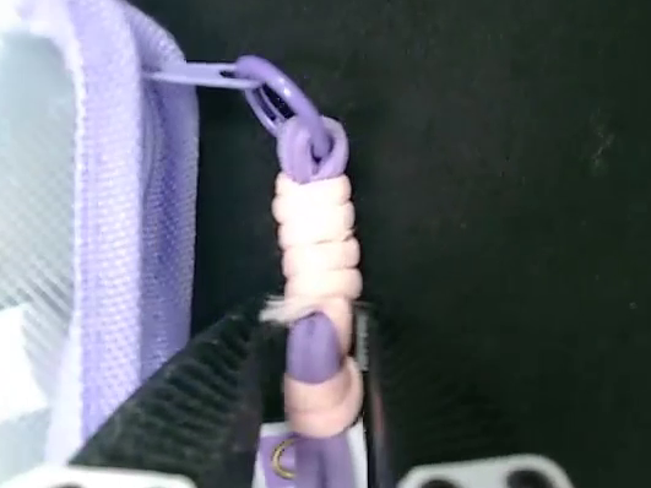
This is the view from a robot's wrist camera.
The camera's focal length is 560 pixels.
I wonder if the surface at (516, 473) is further away from the camera than the surface at (505, 141).
No.
What's the camera's distance to the surface at (614, 86)? Roughly is fine.
Roughly 5 inches.
Q: distance between the surface at (443, 264) and the surface at (516, 473)? Roughly is fine.
Roughly 3 inches.
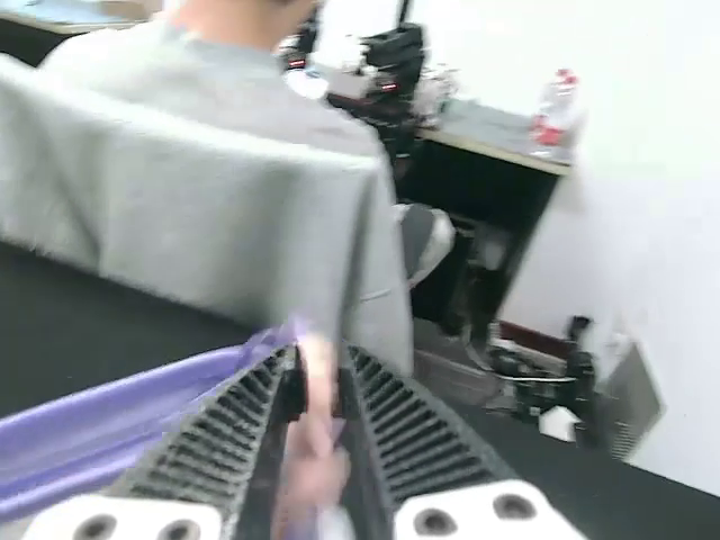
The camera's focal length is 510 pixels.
I wonder if the surface at (666, 51) is further away from the camera than the surface at (258, 453).
Yes.
What's the camera's distance to the surface at (518, 423)? Roughly is fine.
Roughly 18 inches.
Q: distance between the surface at (518, 423) and the surface at (666, 38)? Roughly is fine.
Roughly 58 inches.
